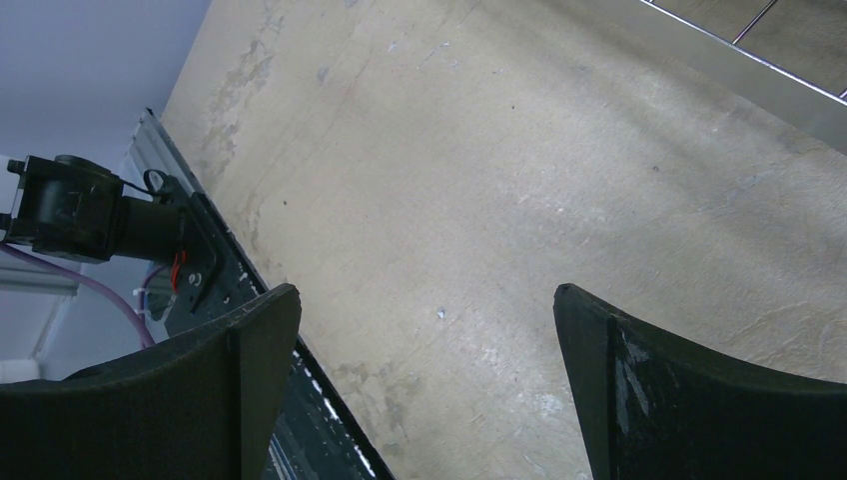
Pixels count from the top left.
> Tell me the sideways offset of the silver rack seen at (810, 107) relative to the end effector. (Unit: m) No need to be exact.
right 0.15 m
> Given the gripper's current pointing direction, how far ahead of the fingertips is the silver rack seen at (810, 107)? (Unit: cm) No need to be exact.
7 cm
